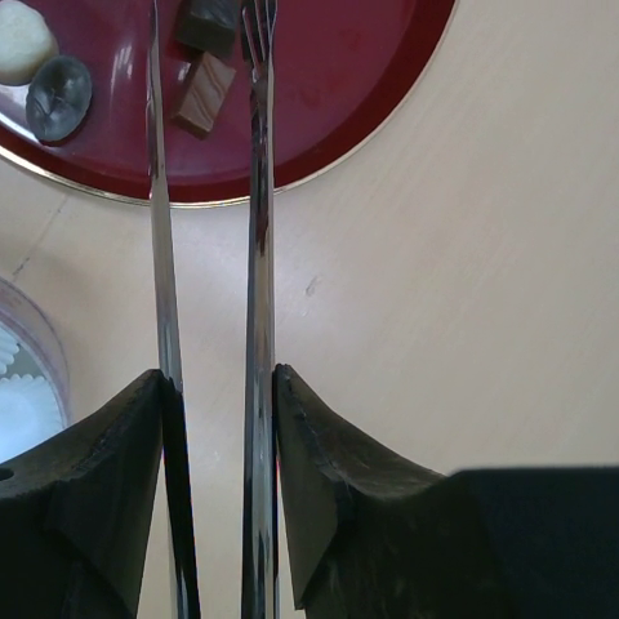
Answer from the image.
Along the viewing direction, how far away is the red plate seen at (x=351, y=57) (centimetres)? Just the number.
27
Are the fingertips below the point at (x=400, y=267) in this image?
yes
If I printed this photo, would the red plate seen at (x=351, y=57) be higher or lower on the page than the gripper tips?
higher
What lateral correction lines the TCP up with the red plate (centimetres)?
7 right
